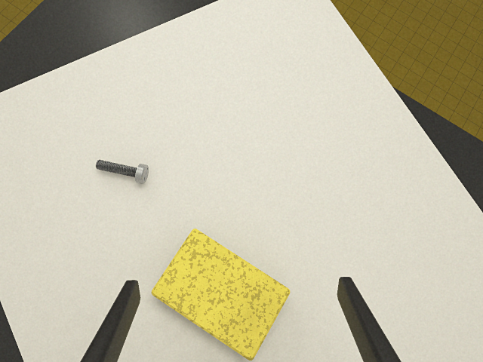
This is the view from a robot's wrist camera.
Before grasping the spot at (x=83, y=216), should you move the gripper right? No
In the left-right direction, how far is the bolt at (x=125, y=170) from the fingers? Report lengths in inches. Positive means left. 4.2
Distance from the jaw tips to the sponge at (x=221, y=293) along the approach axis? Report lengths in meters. 0.111
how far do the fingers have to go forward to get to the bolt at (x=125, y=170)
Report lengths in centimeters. 18.6
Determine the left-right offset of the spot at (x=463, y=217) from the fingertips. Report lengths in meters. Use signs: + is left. -0.231
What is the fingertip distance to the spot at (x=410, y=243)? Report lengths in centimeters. 25.4
